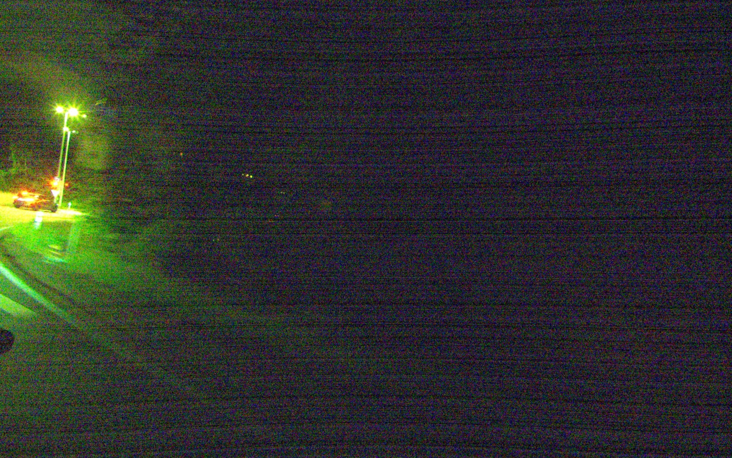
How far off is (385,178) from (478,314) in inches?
91.1

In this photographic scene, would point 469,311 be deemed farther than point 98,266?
No

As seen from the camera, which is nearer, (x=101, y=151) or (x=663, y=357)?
(x=663, y=357)

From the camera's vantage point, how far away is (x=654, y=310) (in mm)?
4271

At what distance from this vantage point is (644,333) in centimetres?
510

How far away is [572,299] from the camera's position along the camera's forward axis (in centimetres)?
431

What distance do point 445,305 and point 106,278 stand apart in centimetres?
662

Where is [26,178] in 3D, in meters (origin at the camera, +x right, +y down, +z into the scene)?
(-61.74, -10.63, 68.13)

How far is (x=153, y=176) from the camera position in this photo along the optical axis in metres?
10.9

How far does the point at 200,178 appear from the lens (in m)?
10.4

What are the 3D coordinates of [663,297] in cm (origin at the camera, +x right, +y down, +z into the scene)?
(366, 69, 465)

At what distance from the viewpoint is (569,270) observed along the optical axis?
431 centimetres

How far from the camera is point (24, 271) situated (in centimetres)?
781

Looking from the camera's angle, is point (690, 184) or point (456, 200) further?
point (456, 200)

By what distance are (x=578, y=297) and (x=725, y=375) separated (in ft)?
6.03

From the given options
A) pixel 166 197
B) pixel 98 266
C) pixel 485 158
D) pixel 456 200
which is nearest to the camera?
pixel 485 158

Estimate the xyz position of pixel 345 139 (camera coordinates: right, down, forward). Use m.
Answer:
(-0.33, -1.40, 5.47)

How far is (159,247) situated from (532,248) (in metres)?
8.04

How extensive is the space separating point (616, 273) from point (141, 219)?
11467 mm

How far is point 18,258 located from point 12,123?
90.7 metres

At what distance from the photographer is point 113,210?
36.2ft

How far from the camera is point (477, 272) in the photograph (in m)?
5.99

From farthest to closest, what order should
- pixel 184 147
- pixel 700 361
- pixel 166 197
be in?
pixel 166 197, pixel 184 147, pixel 700 361
